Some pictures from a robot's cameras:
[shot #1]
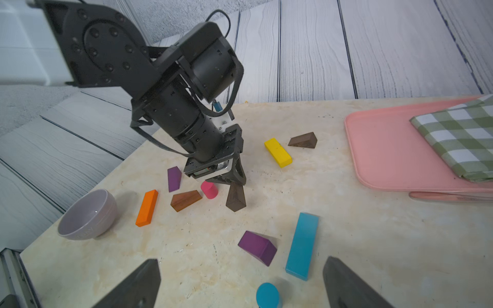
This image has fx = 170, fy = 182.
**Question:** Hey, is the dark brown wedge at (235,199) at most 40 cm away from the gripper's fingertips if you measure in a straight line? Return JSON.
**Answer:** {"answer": true}

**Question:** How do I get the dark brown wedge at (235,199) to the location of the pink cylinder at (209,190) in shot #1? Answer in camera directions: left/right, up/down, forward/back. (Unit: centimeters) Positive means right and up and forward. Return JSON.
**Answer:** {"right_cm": -5.8, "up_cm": 0.5, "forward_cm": 6.6}

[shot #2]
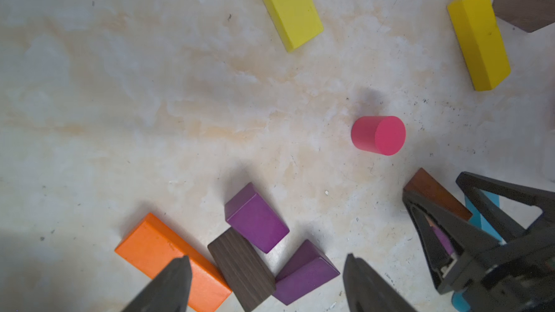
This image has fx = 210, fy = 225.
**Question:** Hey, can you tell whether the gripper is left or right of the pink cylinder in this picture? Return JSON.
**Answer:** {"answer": "left"}

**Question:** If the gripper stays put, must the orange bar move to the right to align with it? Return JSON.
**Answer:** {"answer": true}

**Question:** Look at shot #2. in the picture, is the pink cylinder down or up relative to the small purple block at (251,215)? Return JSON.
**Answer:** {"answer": "up"}

